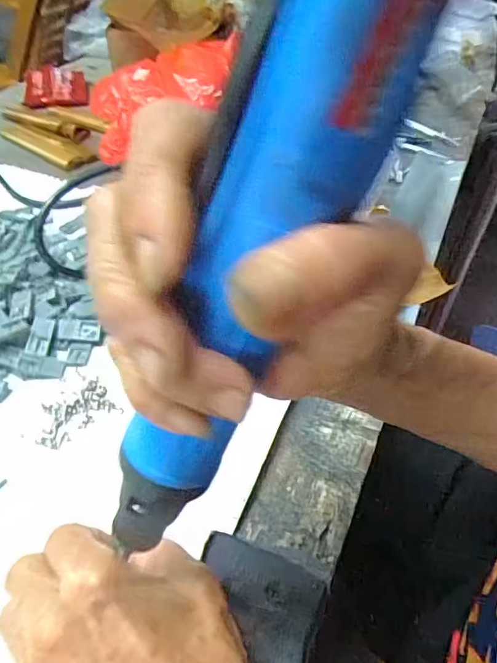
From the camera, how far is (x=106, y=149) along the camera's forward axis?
54.2 cm

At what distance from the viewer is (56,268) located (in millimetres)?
383

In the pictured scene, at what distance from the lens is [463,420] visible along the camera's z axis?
21.4 centimetres

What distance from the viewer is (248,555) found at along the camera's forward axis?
22.8 cm

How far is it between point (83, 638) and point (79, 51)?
95.1cm

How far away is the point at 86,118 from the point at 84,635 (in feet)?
1.998

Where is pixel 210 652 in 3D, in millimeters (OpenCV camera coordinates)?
(-13, 105, 161)

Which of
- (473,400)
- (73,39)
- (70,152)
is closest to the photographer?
(473,400)

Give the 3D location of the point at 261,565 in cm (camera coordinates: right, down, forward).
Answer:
(0.6, 10.7, 22.6)

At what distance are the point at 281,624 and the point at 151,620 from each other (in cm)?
7.2

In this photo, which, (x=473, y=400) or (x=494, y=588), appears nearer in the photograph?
(x=473, y=400)

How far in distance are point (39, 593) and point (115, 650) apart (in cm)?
3.8

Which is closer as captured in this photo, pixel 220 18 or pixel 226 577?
pixel 226 577

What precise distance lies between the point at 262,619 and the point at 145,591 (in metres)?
0.067

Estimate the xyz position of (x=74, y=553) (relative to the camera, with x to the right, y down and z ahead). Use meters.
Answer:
(-0.062, 0.080, 0.177)

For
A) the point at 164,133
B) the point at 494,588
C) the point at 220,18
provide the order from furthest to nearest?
1. the point at 220,18
2. the point at 494,588
3. the point at 164,133

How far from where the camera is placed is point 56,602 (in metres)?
0.161

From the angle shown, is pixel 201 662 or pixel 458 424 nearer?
pixel 201 662

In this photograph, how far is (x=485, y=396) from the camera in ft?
0.684

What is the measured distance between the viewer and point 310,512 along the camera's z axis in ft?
0.836

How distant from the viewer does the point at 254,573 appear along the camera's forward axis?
0.223 meters

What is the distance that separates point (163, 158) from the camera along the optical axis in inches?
4.27

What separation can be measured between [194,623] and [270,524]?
8.6cm
